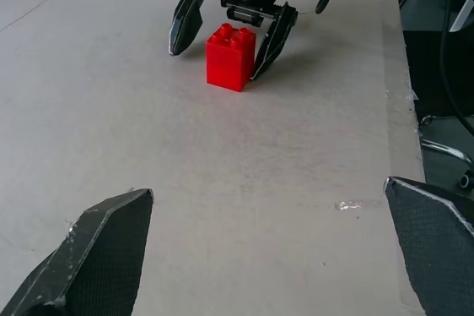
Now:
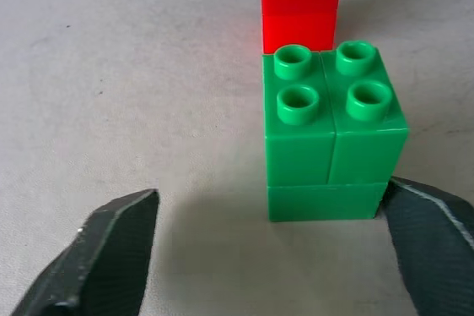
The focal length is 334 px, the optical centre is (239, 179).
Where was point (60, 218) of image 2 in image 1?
[76, 129]
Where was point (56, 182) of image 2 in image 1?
[81, 115]
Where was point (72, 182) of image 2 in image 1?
[88, 117]
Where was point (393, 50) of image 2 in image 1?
[268, 105]
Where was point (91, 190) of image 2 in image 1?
[94, 122]
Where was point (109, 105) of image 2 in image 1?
[120, 88]
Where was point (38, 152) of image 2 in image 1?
[79, 100]
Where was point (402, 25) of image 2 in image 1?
[285, 94]
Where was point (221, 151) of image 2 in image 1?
[156, 124]
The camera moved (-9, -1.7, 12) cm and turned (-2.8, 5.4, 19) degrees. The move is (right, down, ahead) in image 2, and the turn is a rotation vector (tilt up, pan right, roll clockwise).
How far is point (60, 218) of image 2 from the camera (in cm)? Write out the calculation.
Match in image 1: (76, 129)
Lens distortion: small
Without the rotation = (76, 129) rotated by (2.8, -5.4, -19) degrees = (24, 174)
Disparity in y = 174 - 218 = -44 px
Pixels from centre = 174 - 179 = -5 px
Depth = (focal length * move down - pixels from centre * move ahead) / disparity = (334 * (-1.7) - (-5) * 12) / (-44) = (-567.8 - (-60)) / (-44) = -507.8 / (-44) = 11.5 cm
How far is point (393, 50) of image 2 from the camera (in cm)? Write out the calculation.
Match in image 1: (268, 105)
Lens distortion: small
Without the rotation = (268, 105) rotated by (2.8, -5.4, -19) degrees = (209, 88)
Disparity in x = 209 - 393 = -184 px
Pixels from centre = 209 - 239 = -30 px
Depth = (focal length * move right - pixels from centre * move ahead) / disparity = (334 * (-9) - (-30) * 12) / (-184) = (-3006 - (-360)) / (-184) = -2646 / (-184) = 14.4 cm
